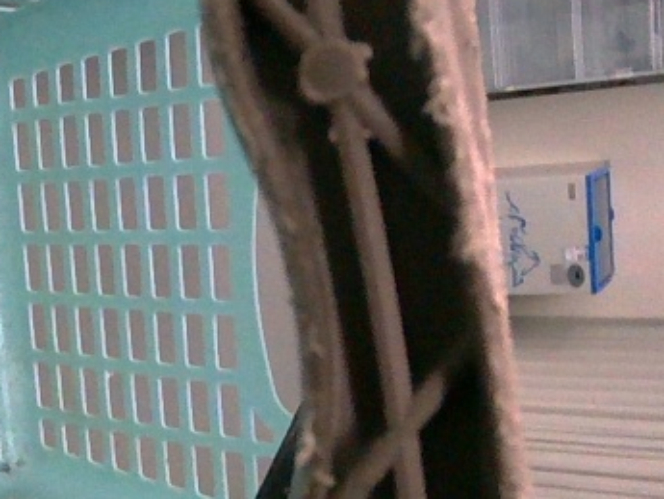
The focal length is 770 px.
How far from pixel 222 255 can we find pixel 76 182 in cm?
7.9

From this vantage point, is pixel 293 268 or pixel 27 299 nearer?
pixel 293 268

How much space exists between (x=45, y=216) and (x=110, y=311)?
5.3cm

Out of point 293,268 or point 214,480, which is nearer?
point 293,268

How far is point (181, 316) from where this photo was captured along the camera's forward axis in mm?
309

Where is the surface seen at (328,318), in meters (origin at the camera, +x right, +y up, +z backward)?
(0.000, -0.007, -0.077)

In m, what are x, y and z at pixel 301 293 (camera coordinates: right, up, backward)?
(-0.003, -0.005, -0.078)

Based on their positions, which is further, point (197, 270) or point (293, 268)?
point (197, 270)

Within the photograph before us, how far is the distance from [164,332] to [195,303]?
0.021m

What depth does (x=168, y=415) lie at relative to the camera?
31.9 centimetres

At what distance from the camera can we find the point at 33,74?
12.65 inches

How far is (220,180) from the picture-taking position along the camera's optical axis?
0.956ft

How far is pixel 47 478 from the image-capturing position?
35.1 cm

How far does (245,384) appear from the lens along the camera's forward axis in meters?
0.298

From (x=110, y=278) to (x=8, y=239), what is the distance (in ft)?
0.201

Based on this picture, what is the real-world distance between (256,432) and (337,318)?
23.1cm

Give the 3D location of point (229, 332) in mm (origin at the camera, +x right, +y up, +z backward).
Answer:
(-40, -33, -299)

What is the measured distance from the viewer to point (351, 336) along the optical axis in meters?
0.079

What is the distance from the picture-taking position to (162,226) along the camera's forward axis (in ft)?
1.009

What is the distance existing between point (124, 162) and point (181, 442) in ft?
0.388

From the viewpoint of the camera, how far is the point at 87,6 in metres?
0.295
